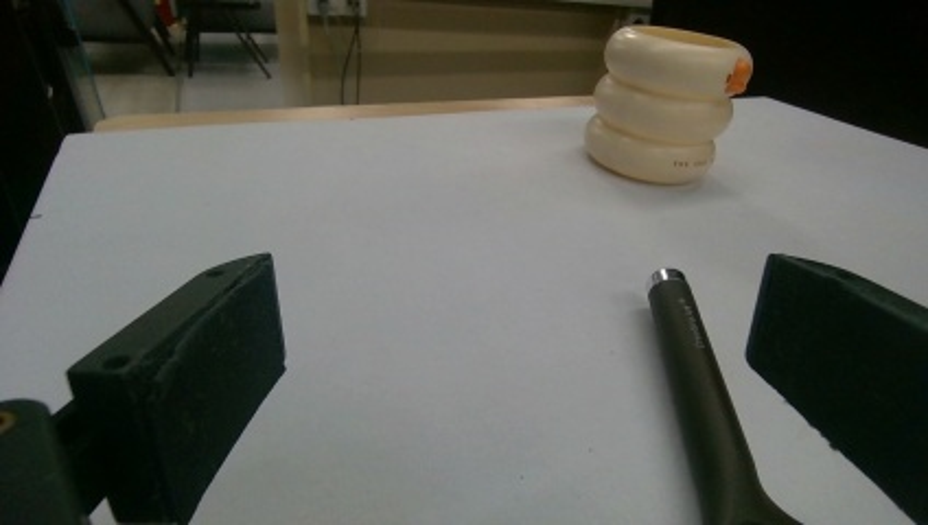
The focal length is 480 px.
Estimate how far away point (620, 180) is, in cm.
37.1
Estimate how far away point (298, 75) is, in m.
1.56
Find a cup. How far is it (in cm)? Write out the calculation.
Location: (668, 84)
Opposite edges: (595, 87), (729, 120)
Apparent size = sqrt((729 - 595)^2 + (120 - 87)^2) = 138 px
Real size: about 9.9 cm
Depth = focal length * real size / apparent size = 480 * 9.9 / 138 = 34.4 cm
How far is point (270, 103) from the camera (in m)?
2.41
